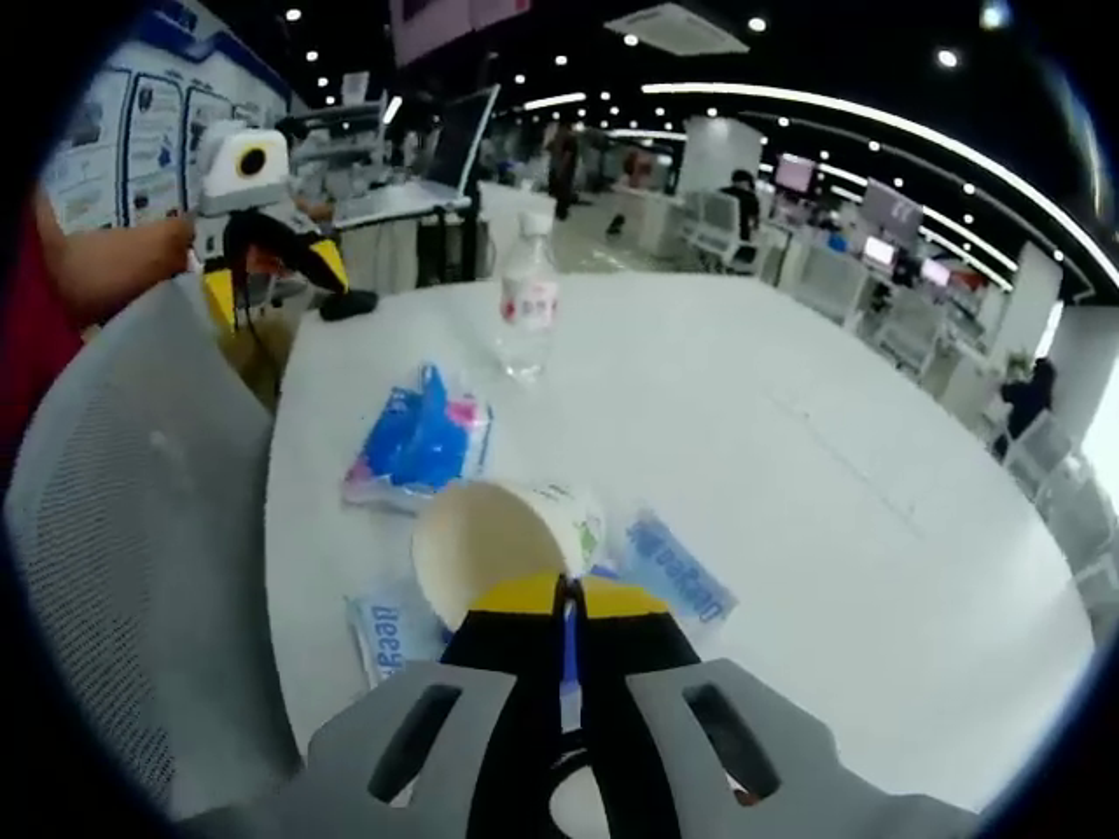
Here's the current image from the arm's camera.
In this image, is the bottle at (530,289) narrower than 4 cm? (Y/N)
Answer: N
